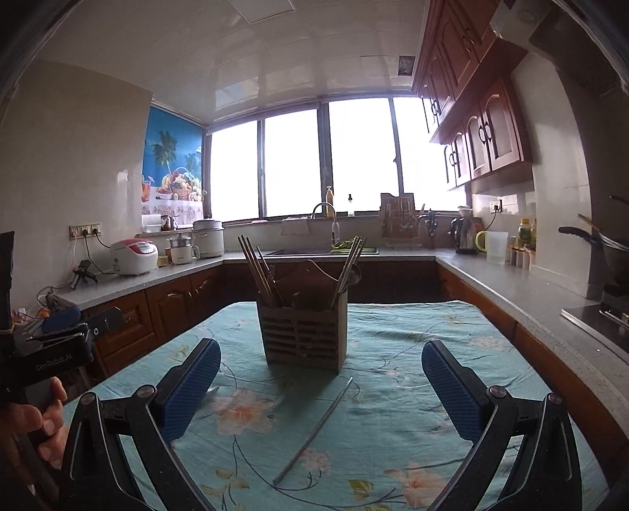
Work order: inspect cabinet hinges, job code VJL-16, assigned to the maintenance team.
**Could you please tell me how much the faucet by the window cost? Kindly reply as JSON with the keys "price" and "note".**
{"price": null, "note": "The photo can't show what the faucet cost."}

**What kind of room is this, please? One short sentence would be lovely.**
This is a kitchen.

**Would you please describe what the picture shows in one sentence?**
Two gripper jaws face a table with a floral blue-green cloth, where a holder of chopsticks stands behind a single thin stick, with counters, cabinets and bright windows beyond.

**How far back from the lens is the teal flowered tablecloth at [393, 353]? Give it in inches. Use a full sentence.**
From the viewpoint of this photo, the teal flowered tablecloth at [393, 353] is 15.9 in away.

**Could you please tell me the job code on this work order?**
The job code is VJL-16.

